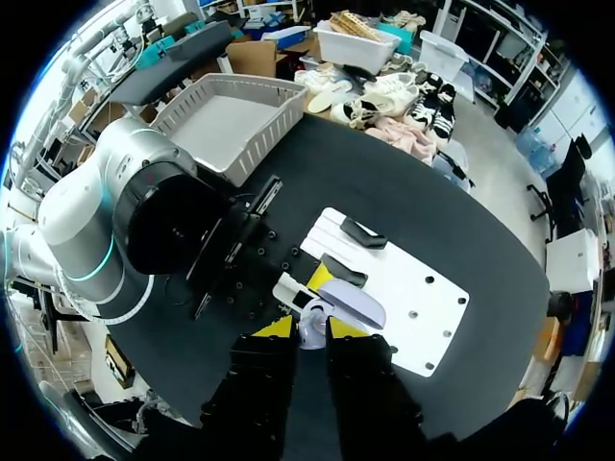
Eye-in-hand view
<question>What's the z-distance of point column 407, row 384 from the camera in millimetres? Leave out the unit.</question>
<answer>243</answer>
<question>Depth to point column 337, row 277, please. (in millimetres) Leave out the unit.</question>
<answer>264</answer>
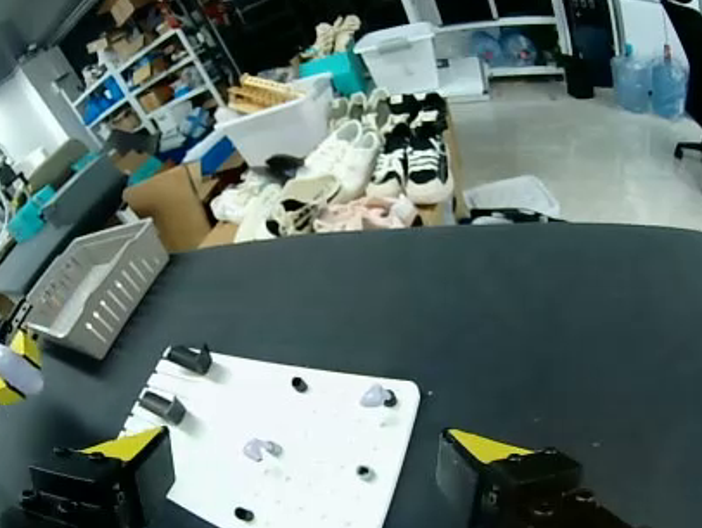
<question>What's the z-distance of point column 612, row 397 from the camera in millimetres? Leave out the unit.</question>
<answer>211</answer>
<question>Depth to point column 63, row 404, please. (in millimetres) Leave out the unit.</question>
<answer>389</answer>
